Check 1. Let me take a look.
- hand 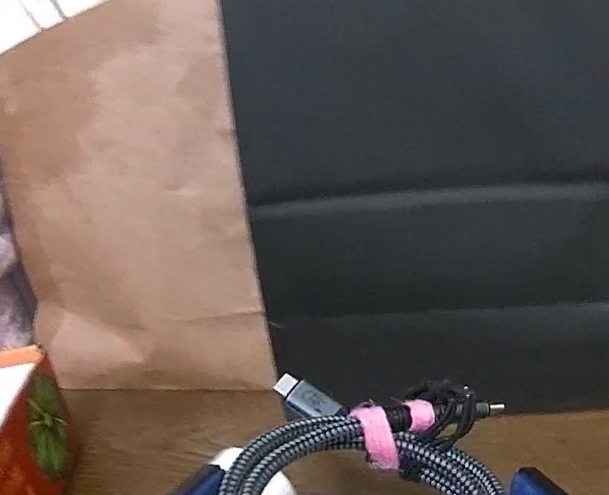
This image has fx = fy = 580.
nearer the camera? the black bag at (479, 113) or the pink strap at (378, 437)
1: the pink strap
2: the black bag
1
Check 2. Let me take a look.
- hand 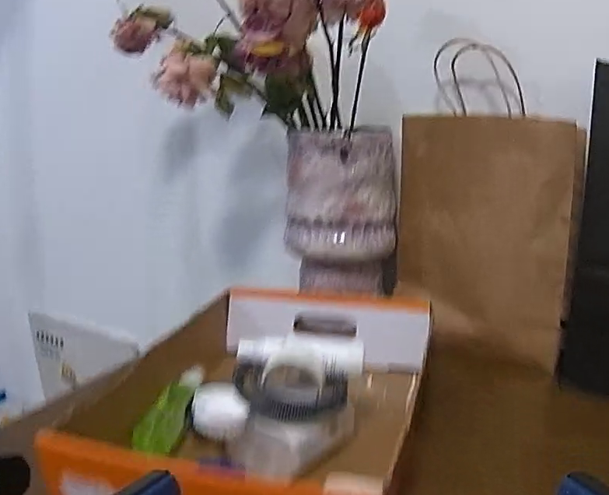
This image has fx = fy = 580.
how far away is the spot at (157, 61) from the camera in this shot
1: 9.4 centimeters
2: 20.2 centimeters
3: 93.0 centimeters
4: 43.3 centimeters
3
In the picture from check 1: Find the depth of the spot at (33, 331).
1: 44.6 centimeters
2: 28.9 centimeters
1
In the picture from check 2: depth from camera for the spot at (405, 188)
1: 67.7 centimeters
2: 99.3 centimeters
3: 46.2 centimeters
1
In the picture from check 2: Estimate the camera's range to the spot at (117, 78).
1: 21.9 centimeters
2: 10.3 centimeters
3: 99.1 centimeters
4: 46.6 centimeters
3
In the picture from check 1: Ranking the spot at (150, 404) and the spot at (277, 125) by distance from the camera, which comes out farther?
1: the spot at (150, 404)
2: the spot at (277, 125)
1
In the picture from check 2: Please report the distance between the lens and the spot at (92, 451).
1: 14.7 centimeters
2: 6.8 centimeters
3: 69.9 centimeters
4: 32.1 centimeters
4
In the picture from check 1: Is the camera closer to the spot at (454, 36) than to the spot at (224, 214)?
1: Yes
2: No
1
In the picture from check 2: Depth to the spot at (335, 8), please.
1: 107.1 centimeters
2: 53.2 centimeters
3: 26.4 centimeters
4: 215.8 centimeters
2
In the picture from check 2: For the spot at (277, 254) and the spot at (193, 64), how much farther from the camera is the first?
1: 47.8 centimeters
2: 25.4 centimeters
2
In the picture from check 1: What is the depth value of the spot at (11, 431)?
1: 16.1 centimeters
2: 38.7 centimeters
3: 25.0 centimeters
3
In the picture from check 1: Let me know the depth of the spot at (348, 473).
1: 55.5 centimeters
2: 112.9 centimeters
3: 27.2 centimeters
3
